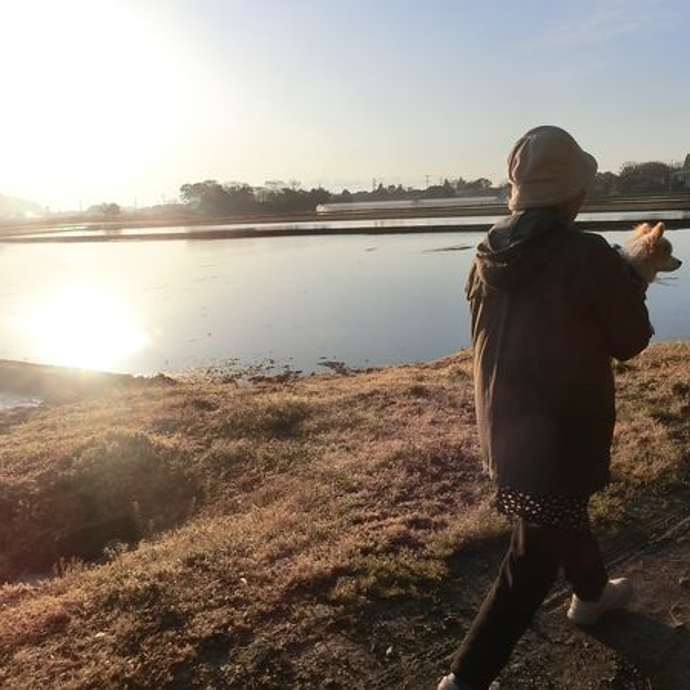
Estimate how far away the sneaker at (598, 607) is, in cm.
226.3
